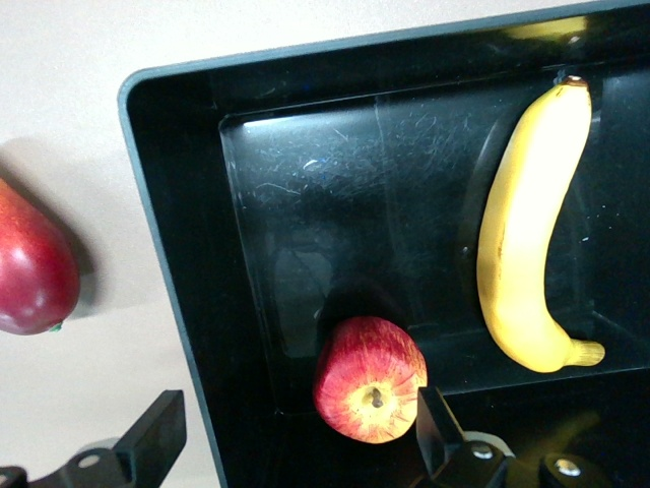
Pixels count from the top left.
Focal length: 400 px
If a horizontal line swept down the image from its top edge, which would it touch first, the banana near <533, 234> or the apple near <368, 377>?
the banana
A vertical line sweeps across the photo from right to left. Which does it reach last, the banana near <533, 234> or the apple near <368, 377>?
the apple
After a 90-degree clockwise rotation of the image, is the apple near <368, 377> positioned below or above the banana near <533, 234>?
above
